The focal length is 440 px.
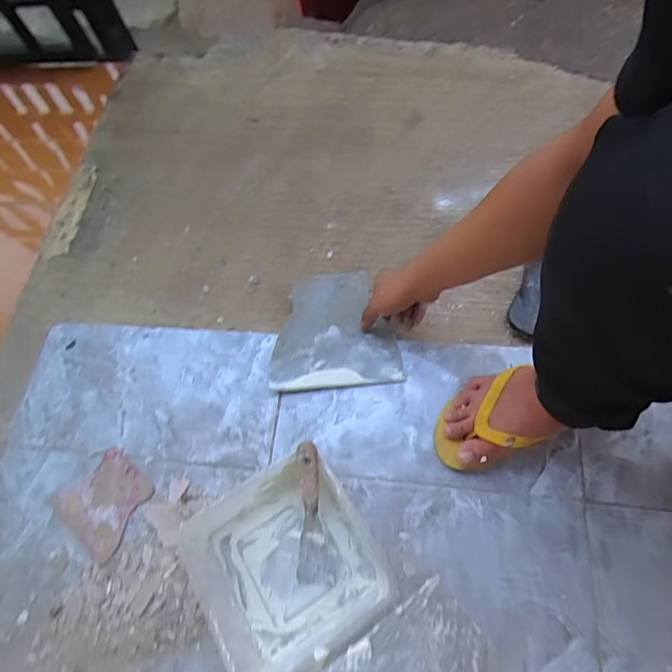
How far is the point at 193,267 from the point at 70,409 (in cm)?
29.5

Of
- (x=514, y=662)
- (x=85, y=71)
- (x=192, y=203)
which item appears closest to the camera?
(x=514, y=662)

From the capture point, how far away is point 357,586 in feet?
1.75

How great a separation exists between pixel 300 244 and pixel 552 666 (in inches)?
26.83

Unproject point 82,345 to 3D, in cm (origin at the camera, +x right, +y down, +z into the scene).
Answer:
(-40.6, 1.5, 71.0)

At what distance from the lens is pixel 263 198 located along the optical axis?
835 mm

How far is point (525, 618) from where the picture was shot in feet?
1.66

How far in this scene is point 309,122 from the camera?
35.12 inches

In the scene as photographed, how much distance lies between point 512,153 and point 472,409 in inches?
21.62

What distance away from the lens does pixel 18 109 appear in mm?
1313

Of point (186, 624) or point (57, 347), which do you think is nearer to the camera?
point (186, 624)

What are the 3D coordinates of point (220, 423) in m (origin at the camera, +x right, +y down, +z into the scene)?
(-0.165, 0.125, 0.637)

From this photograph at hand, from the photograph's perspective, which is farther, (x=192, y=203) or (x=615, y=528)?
(x=192, y=203)

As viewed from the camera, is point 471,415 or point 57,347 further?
point 57,347

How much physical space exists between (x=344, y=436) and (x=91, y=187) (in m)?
0.67

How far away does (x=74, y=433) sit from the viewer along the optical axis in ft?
2.15

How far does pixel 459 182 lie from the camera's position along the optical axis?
831mm

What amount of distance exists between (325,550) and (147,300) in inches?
19.30

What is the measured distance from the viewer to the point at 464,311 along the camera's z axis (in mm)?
720

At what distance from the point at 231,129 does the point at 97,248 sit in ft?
1.15

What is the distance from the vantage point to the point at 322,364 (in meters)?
0.65

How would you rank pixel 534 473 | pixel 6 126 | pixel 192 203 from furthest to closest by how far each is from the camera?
pixel 6 126
pixel 192 203
pixel 534 473

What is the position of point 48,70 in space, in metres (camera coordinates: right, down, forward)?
(-0.667, -0.614, 1.028)
